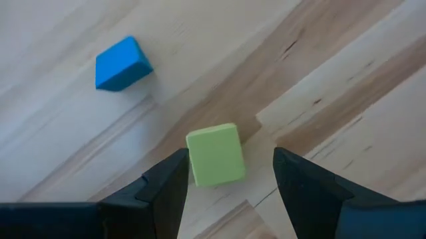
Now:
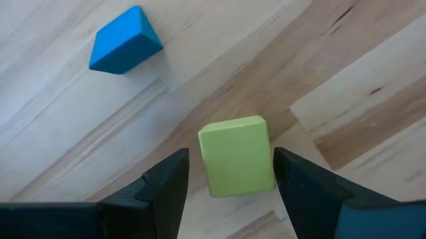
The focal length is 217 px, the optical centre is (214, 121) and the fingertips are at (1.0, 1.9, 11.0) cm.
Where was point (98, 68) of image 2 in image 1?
[102, 87]
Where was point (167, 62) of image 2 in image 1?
[157, 81]
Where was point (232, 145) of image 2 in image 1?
[213, 145]
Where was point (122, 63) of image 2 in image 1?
[121, 83]
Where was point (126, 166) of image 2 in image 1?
[122, 170]
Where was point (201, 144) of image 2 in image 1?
[188, 145]
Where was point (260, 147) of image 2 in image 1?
[234, 146]
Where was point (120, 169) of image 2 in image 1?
[116, 172]
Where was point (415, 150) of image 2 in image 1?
[348, 145]
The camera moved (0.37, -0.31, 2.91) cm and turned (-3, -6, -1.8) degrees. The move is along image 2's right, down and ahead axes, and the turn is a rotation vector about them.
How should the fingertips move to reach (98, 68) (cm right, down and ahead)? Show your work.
In image 1: (102, 87)
Lens distortion: small
Without the rotation = (102, 87) rotated by (3, 6, 1.8) degrees = (130, 74)
Parallax in x = 130 - 98 = 32 px
Pixels from centre = 130 - 214 = -84 px
Depth = (focal length * move right - pixels from centre * move ahead) / parallax = (217 * 0.37 - (-84) * 2.91) / 32 = (80.29 - (-244.44)) / 32 = 324.73 / 32 = 10.1 cm
Right of the camera = (x - centre x) * depth / focal length = (98 - 214) * 10.1 / 217 = -5.4 cm
Down from the camera = (y - centre y) * depth / focal length = (68 - 121) * 10.1 / 217 = -2.5 cm
Offset = (right, down, depth) - fingertips = (-5.4, -2.5, 10.1) - (1.0, 1.9, 11.0) = (-6.4, -4.4, -0.9) cm
Between the fingers? no
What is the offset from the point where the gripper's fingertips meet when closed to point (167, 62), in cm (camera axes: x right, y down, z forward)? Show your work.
In image 1: (157, 81)
Lens distortion: small
Without the rotation = (157, 81) rotated by (3, 6, 1.8) degrees = (182, 69)
Parallax in x = 182 - 167 = 15 px
Pixels from centre = 182 - 214 = -32 px
Depth = (focal length * move right - pixels from centre * move ahead) / parallax = (217 * 0.37 - (-32) * 2.91) / 15 = (80.29 - (-93.12)) / 15 = 173.41 / 15 = 11.6 cm
Right of the camera = (x - centre x) * depth / focal length = (167 - 214) * 11.6 / 217 = -2.5 cm
Down from the camera = (y - centre y) * depth / focal length = (62 - 121) * 11.6 / 217 = -3.2 cm
Offset = (right, down, depth) - fingertips = (-2.5, -3.2, 11.6) - (1.0, 1.9, 11.0) = (-3.5, -5.1, 0.6) cm
Between the fingers? no
